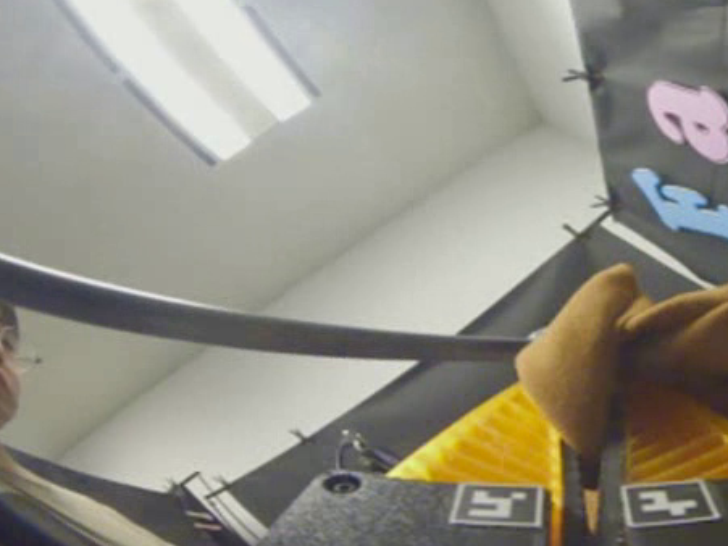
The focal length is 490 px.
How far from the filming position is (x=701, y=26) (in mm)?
501

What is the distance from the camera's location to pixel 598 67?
0.802 m

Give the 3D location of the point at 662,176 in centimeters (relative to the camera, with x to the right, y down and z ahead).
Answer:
(57.8, -21.3, 81.1)

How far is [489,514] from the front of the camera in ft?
0.232

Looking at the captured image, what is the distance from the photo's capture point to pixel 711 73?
54.7cm

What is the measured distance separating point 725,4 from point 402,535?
742 millimetres

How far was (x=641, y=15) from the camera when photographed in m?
0.598

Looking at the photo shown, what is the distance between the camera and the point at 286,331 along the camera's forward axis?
0.677 ft

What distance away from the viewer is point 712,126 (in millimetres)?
615

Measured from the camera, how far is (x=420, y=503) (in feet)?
0.253

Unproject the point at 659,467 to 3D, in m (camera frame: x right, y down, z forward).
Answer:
(0.053, 0.047, 0.078)

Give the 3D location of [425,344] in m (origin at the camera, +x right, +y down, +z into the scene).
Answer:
(0.030, 0.041, 0.248)

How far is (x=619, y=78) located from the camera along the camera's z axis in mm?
761
